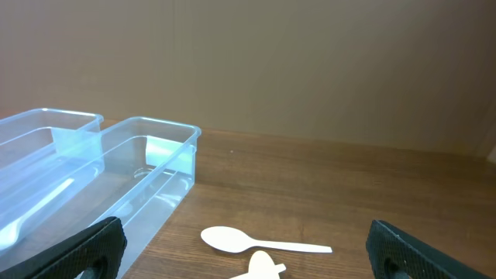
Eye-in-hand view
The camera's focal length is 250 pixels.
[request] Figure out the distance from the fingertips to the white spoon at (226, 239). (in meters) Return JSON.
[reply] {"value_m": 0.235}
